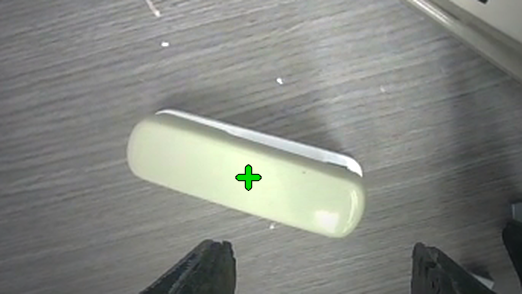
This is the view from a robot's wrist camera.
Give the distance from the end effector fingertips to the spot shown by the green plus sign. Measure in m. 0.107 m
